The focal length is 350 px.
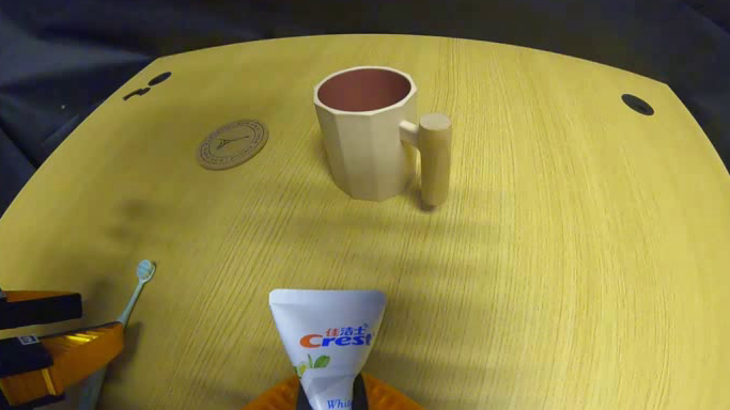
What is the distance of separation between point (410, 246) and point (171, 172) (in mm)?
292

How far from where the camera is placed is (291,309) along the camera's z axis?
5.65 inches

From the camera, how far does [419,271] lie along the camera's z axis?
24.6cm

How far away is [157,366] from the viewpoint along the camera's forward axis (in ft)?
0.674

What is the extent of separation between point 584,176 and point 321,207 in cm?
25.8

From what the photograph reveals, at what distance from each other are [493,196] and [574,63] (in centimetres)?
38.1

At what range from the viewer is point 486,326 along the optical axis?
21.2 centimetres

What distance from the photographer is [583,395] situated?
0.166 metres

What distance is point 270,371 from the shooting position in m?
0.203

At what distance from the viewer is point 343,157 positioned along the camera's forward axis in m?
0.261

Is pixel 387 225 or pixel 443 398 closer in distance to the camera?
pixel 443 398

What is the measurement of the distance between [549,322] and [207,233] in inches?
11.70

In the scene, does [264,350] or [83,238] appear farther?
[83,238]

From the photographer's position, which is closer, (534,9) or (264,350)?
(264,350)

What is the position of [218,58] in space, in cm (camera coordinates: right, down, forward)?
(-27.8, -33.6, 57.8)

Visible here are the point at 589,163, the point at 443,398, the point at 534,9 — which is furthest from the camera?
the point at 534,9

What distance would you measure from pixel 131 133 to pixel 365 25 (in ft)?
1.436

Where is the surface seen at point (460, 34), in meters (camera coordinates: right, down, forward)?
(0.164, -0.321, 0.492)

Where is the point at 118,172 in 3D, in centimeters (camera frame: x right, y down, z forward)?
(-33.5, -5.7, 38.1)

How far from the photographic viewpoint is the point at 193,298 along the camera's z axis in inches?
9.69

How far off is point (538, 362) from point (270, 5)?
669 millimetres

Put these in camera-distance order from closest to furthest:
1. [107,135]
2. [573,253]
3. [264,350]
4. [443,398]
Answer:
1. [443,398]
2. [264,350]
3. [573,253]
4. [107,135]

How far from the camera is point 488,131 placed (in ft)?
1.122
